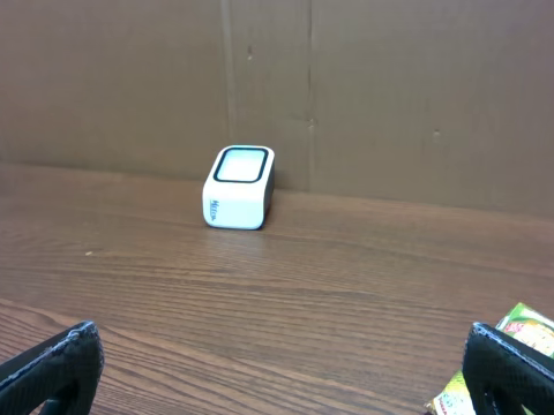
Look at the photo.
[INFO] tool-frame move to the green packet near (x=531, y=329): right 19.0 centimeters / down 13.1 centimeters / forward 14.7 centimeters
